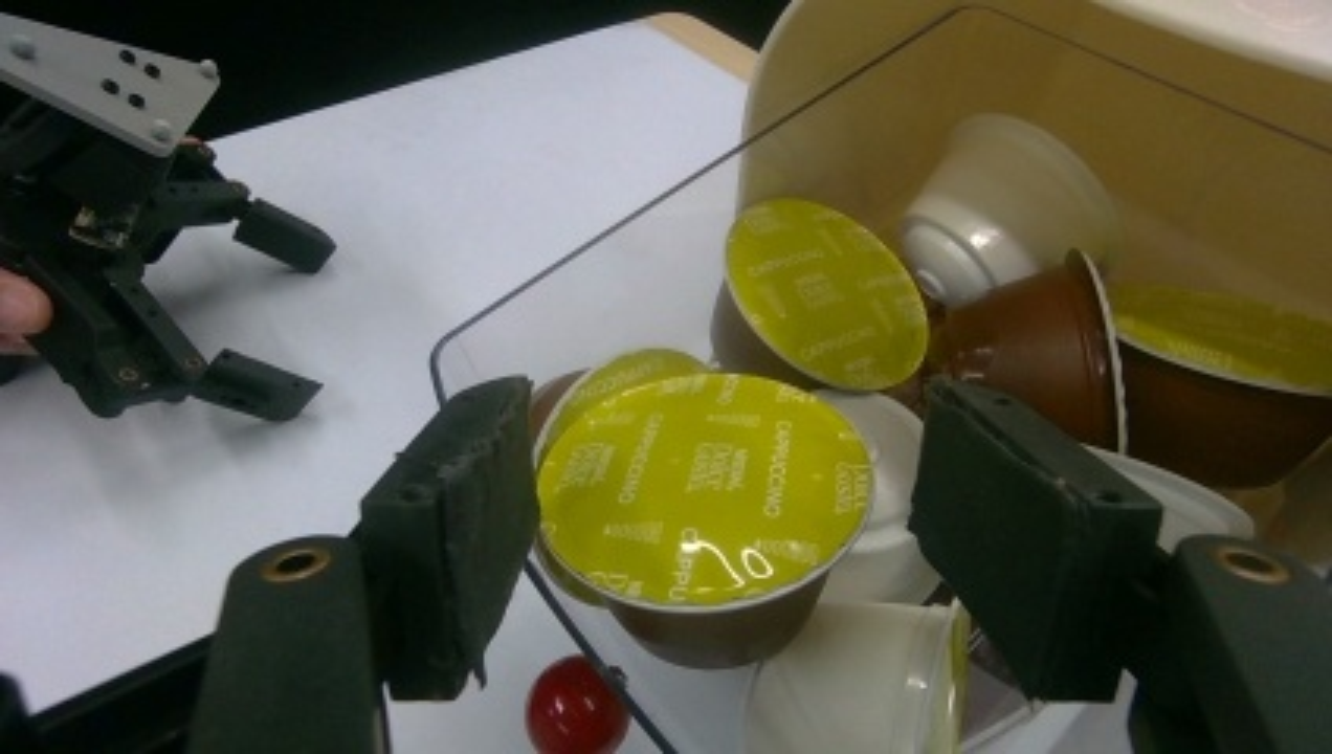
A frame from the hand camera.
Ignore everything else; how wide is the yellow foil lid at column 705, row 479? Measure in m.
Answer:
0.043
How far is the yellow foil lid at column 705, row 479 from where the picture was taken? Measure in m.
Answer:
0.105
